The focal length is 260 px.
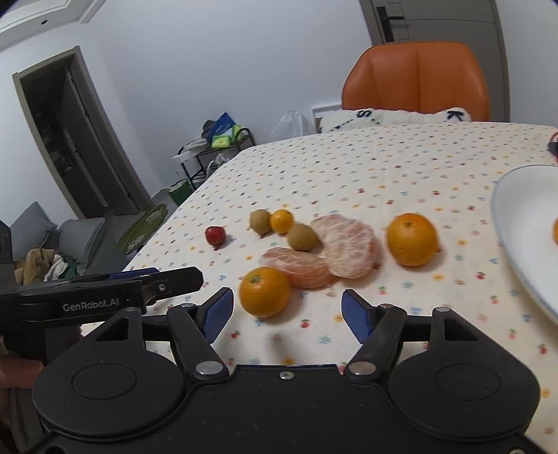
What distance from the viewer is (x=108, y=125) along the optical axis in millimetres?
1966

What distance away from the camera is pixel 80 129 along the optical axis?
199.4 cm

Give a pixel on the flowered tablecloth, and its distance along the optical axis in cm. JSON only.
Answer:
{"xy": [400, 167], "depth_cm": 30.7}

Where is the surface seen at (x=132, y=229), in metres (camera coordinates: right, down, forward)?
(-1.563, -0.015, 2.307)

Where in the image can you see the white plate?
(515, 217)

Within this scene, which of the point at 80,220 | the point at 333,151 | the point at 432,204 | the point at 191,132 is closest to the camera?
the point at 432,204

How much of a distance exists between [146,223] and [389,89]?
2.376 metres

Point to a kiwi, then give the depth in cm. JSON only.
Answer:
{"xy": [302, 238], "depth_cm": 23.2}

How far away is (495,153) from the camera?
262 millimetres

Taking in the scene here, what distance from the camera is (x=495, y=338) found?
4.59 inches

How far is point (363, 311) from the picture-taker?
101mm

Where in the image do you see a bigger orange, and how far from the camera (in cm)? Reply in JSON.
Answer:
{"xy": [412, 239], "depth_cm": 17.2}

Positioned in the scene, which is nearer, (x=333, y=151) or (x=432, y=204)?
(x=432, y=204)

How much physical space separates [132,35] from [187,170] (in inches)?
55.90

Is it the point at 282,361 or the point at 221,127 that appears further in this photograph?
the point at 221,127

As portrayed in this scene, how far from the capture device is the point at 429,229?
0.171m

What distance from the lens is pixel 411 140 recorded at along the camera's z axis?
0.364 metres

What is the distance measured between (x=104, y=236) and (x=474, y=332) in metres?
1.651

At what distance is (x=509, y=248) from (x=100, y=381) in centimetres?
20.5

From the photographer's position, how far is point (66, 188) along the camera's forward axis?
1650 mm

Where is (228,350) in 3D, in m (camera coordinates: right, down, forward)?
(-0.044, 0.090, 0.180)

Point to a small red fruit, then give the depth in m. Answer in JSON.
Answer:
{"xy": [215, 235], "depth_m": 0.283}
